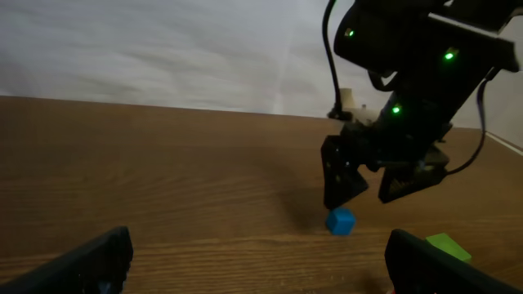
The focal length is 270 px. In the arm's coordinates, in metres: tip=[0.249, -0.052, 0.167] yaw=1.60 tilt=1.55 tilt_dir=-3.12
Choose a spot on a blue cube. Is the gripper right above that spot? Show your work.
Blue cube: at (340, 219)
Going straight down, the gripper lands: below the image
Offset right in the image ≈ 0.127 m
Offset up in the image ≈ 0.198 m
Image right, in the arm's axes = (cos(yaw), sin(yaw)) = (cos(1.60), sin(1.60)) = (-0.029, 1.000)
Image up, in the arm's axes = (-sin(yaw), cos(yaw)) = (-1.000, -0.029)
Move = offset right × image right + offset up × image up = 0.127 × (-0.029, 1.000) + 0.198 × (-1.000, -0.029) = (-0.202, 0.121) m
Target = tip + move = (0.249, -0.052) + (-0.202, 0.121) = (0.047, 0.069) m
Distance to move = √((-0.202)² + 0.121²) = 0.235 m
Lined up (within 0.02 m)? 0.235 ≥ 0.02, so no
